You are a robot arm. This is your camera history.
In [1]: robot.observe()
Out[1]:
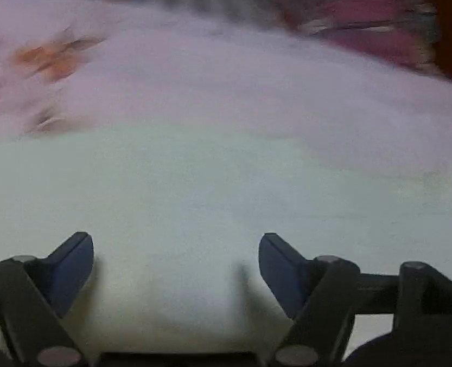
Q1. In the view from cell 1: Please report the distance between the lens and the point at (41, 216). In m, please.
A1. ~0.186 meters

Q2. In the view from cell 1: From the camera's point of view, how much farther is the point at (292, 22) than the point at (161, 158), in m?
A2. ~1.075 meters

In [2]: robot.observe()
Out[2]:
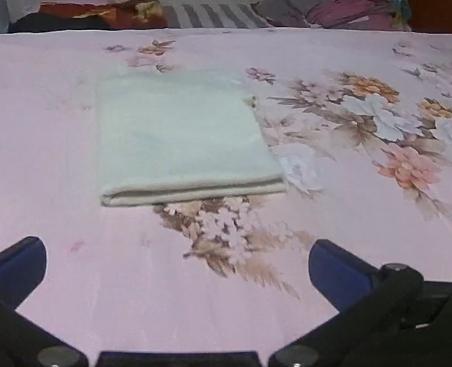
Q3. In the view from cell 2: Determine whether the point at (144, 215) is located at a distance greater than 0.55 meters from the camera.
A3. No

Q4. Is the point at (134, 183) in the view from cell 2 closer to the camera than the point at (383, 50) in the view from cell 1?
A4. Yes

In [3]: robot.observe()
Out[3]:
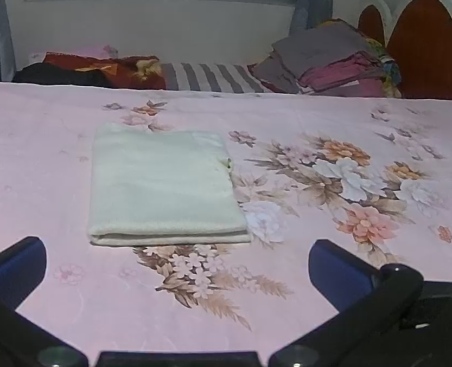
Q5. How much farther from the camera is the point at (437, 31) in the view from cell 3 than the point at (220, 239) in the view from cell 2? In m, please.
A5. 1.278 meters

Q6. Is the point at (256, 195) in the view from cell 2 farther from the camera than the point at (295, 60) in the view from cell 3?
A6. No

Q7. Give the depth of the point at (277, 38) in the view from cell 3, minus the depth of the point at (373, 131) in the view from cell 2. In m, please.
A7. 1.827 meters

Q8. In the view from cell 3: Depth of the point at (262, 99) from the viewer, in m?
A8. ~0.931 meters

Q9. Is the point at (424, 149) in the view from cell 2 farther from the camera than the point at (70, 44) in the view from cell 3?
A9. No

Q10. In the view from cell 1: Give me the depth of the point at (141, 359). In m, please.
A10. ~0.063 meters

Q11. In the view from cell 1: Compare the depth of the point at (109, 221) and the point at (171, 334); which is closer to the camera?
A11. The point at (171, 334)

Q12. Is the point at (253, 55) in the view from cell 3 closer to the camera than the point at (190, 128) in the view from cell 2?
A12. No

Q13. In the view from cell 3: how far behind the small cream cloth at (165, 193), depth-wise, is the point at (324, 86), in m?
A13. ~1.306 meters

